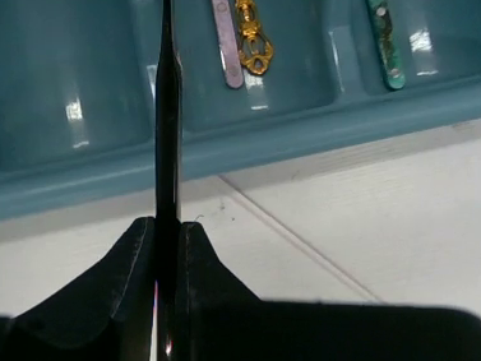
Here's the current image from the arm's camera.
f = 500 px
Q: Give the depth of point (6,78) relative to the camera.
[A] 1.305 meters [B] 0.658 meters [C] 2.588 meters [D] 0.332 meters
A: D
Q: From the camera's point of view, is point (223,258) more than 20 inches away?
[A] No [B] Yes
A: A
